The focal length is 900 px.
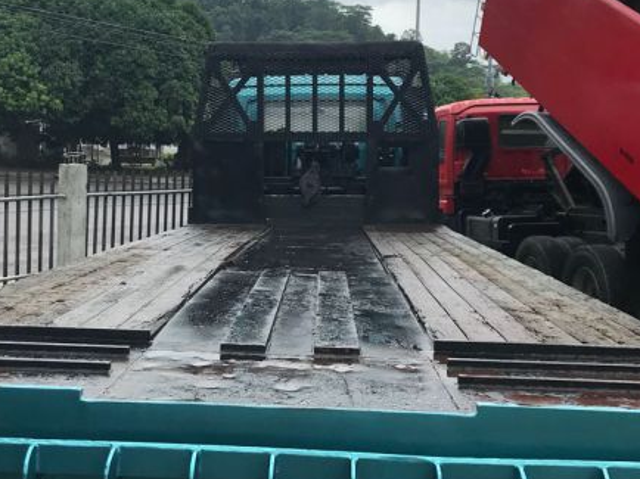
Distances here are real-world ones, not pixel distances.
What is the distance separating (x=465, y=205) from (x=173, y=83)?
24.0 metres

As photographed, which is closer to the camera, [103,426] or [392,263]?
[103,426]

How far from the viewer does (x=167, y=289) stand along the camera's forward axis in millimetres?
3463

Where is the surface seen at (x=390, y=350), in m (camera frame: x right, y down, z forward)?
(0.19, 0.30, 2.50)

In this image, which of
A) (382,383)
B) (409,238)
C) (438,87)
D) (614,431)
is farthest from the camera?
(438,87)

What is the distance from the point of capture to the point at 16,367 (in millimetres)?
2143

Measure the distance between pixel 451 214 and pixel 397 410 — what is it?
30.3 feet

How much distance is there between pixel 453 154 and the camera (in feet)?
35.8

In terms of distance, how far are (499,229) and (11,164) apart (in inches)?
1184

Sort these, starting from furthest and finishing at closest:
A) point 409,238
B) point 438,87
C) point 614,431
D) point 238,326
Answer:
point 438,87 → point 409,238 → point 238,326 → point 614,431

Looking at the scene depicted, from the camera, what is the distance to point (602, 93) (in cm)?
634

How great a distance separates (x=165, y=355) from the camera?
2.37 m

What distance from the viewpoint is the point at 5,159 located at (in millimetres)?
36217

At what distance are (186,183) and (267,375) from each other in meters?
9.14

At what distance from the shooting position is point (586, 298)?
3.60 m

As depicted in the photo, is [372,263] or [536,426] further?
[372,263]

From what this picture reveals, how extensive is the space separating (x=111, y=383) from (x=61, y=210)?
7.30 m

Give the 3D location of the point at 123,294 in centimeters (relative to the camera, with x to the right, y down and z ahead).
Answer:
(-73, 20, 336)

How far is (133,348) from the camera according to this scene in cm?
245

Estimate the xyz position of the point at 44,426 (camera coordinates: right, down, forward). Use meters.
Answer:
(-0.55, 0.37, 1.83)

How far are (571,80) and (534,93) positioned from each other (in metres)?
0.78

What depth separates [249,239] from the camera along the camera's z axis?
5614 millimetres

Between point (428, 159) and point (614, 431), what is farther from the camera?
point (428, 159)
